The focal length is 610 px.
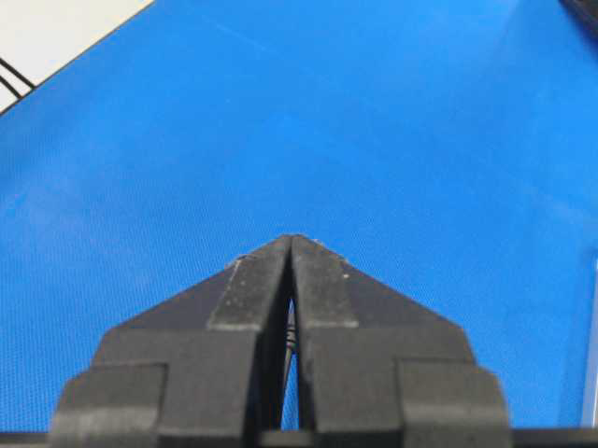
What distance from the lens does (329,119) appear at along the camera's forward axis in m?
0.36

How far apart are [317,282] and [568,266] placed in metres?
0.24

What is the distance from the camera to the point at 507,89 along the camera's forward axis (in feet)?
1.33

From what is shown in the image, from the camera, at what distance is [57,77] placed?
341 millimetres

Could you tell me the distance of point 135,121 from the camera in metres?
0.33

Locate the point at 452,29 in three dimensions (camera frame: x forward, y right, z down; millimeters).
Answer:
(446, 116, -150)

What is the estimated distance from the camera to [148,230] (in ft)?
0.93

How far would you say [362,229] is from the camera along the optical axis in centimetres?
30.2

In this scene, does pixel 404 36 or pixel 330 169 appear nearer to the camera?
pixel 330 169

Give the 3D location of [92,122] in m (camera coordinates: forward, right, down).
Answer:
(0.324, -0.108, -0.059)

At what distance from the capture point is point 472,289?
28.6 cm

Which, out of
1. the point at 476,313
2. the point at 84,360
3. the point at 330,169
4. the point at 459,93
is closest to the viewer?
the point at 84,360

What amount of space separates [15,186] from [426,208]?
0.20 meters

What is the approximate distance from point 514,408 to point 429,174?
0.13 meters

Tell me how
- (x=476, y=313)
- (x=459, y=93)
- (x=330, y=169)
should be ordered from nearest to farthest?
(x=476, y=313)
(x=330, y=169)
(x=459, y=93)

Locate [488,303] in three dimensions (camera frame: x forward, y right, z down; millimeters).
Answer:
(283, 90, 33)

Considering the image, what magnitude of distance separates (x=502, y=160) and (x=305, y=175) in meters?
0.12

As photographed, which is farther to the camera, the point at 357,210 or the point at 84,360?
the point at 357,210

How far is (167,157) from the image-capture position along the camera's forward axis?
0.32m

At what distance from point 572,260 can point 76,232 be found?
0.24 metres

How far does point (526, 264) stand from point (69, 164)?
233 mm

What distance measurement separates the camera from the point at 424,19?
0.45 m

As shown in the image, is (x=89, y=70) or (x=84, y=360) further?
(x=89, y=70)
